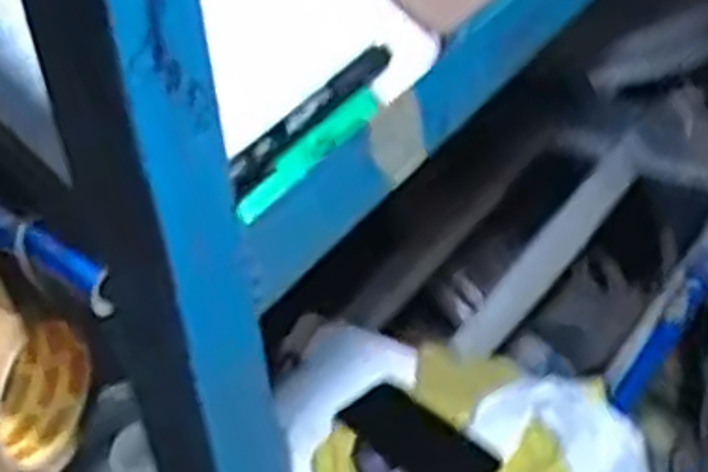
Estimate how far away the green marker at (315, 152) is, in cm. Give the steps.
Opposite edges: (237, 214), (376, 95)
Real span parallel to the image plane ≈ 8.4 cm
Span in pixels = √((376 - 237)² + (214 - 95)²) = 183 px
Focal length ≈ 1130 px
Depth = focal length × real span / span in pixels = 1130 × 8.4 / 183 = 51.9 cm
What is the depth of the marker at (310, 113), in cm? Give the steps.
Opposite edges: (232, 182), (389, 49)
Real span parallel to the image plane ≈ 9.9 cm
Span in pixels = √((389 - 232)² + (182 - 49)²) = 206 px
Depth = focal length × real span / span in pixels = 1130 × 9.9 / 206 = 54.3 cm
